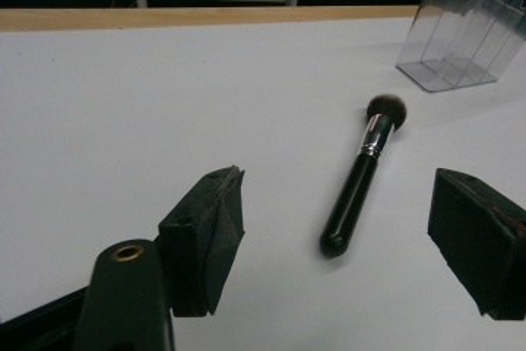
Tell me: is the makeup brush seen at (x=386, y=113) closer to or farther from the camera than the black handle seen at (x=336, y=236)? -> farther
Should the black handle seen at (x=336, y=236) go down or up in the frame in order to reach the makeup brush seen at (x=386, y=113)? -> up
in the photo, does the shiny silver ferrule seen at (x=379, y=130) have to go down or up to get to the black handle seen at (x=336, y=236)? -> down
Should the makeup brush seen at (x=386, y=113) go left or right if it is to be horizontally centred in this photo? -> left
